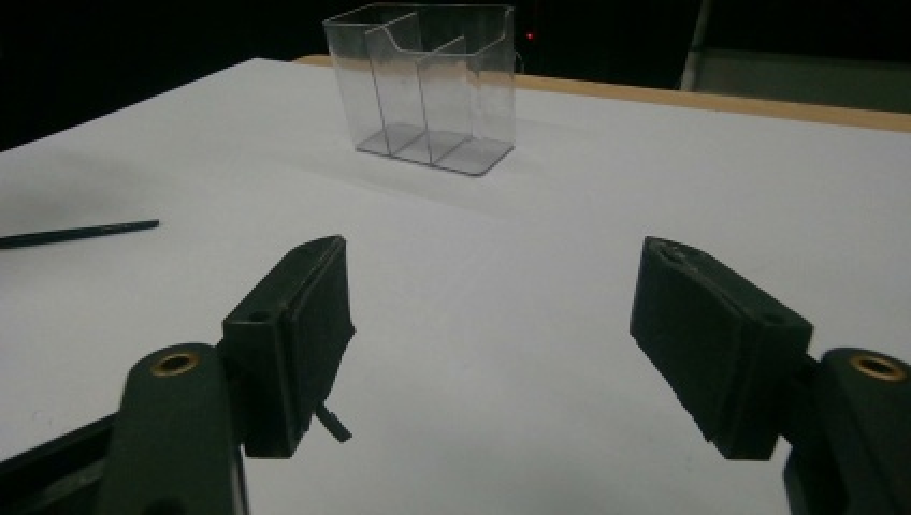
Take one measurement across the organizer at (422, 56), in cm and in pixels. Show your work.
Real span ≈ 13.3 cm
Edges: (340, 90), (512, 90)
Span in pixels = 512 - 340 = 172 px
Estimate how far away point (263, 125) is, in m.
0.462
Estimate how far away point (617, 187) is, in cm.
31.1
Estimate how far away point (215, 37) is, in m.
0.772
